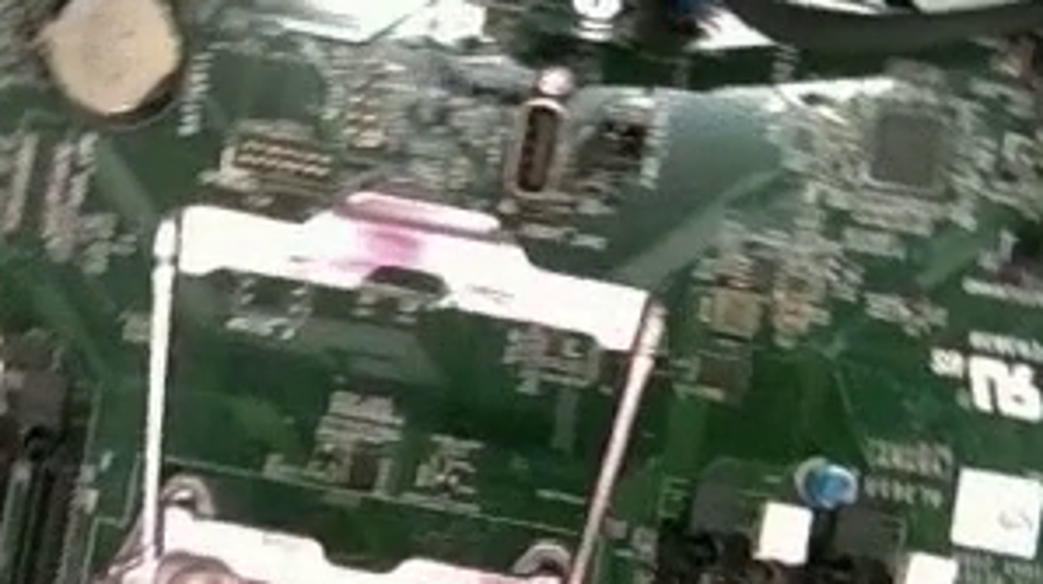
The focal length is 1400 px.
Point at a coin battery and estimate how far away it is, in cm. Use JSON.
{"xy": [117, 40], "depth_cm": 20.8}
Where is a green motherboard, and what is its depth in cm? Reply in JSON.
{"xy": [974, 285], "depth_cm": 21.4}
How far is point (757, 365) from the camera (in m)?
0.212
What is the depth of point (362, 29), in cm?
21.5
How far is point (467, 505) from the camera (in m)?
0.210
